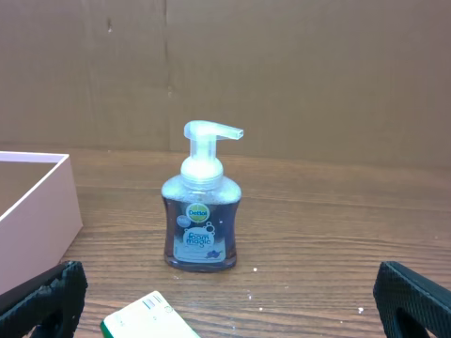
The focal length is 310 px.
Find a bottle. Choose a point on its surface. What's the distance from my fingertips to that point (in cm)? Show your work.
Where the fingertips would meet: pixel (224, 279), depth: about 9.5 cm
Bottle: pixel (200, 192), depth: about 30.2 cm
Forward = object depth - fingertip depth = 30.2 - 9.5 = 20.7 cm
Right of the fingertips: about -2.5 cm
Down from the fingertips: about -1.0 cm
Straight-line distance = sqrt(forward^2 + right^2 + down^2) = sqrt(20.7^2 + (-2.5)^2 + (-1.0)^2) = 20.9 cm
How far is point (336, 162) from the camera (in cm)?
63.9
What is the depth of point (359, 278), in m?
0.347
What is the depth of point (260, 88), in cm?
57.2
